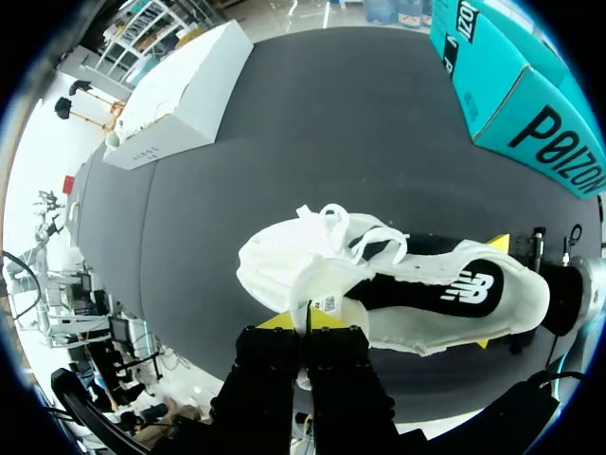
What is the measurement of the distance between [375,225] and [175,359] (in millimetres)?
1982

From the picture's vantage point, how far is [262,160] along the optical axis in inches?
9.94

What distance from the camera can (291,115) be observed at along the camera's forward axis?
24.8cm

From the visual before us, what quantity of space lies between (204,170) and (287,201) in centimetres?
15.9

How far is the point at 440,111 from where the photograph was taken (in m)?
0.19

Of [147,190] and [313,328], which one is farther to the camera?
[147,190]

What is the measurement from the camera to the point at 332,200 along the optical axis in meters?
0.22

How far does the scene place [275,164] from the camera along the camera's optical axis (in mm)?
246

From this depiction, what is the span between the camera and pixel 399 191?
201 mm

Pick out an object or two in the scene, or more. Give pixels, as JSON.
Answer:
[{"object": "shoe", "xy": [416, 284]}]

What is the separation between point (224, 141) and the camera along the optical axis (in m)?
0.28

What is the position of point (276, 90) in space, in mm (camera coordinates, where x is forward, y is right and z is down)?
(261, -45, -229)

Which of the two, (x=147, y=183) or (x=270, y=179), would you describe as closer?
(x=270, y=179)

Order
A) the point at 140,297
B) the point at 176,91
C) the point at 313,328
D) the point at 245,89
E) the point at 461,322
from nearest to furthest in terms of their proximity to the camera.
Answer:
the point at 313,328
the point at 461,322
the point at 176,91
the point at 245,89
the point at 140,297

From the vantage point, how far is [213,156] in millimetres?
280

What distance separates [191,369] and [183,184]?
5.540 ft

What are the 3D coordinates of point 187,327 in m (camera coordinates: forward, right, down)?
(0.271, -0.199, 0.162)

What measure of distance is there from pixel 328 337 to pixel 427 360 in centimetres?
19.7
